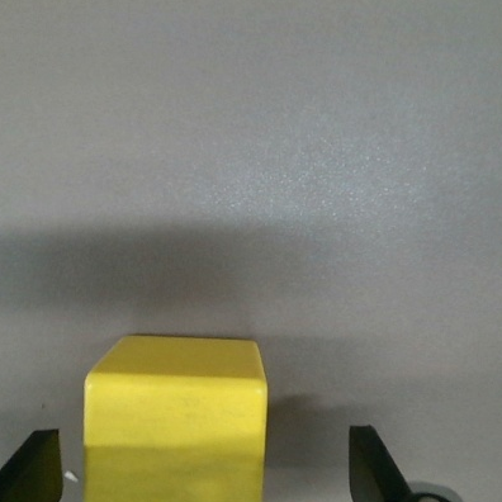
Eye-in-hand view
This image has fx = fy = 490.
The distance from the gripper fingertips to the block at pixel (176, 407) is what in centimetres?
Around 3.2 cm to the block at pixel (176, 407).
